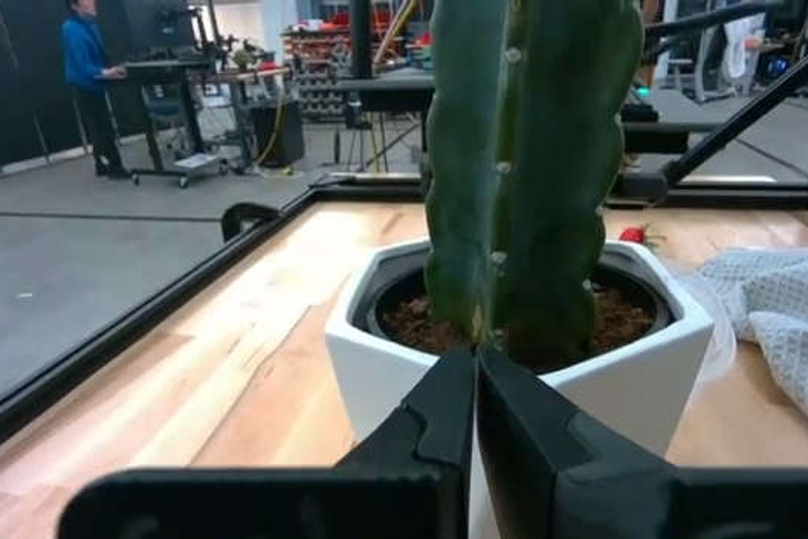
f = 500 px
So is the pot at pixel <393, 351> left of the fingers, or right of them?
[A] right [B] left
Answer: B
how far forward must the claw go to be level with the pot at pixel <393, 351>
[A] 4.6 centimetres [B] 2.1 centimetres
Answer: A
